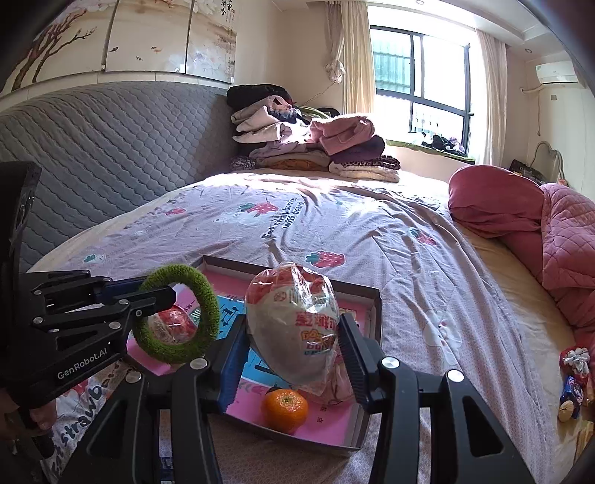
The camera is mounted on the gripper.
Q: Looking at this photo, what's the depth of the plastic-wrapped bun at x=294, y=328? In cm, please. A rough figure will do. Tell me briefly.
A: Looks like 10 cm.
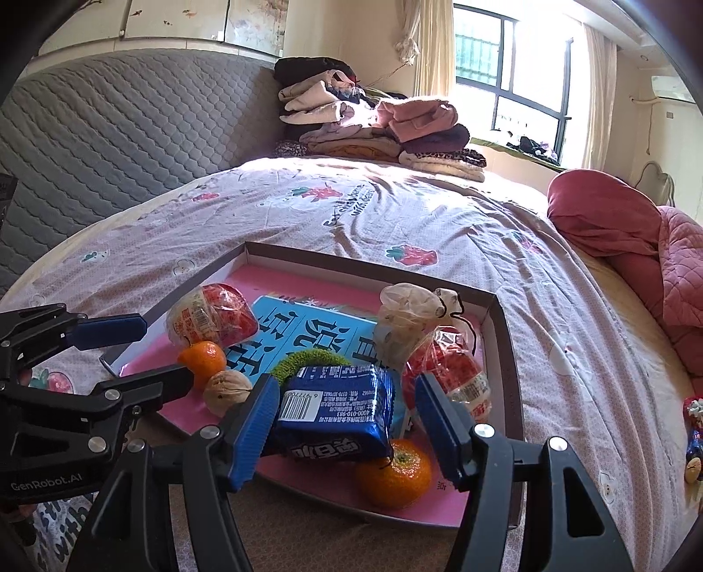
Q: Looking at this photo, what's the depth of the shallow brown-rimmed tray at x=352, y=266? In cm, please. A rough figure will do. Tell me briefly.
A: Looks like 29 cm.
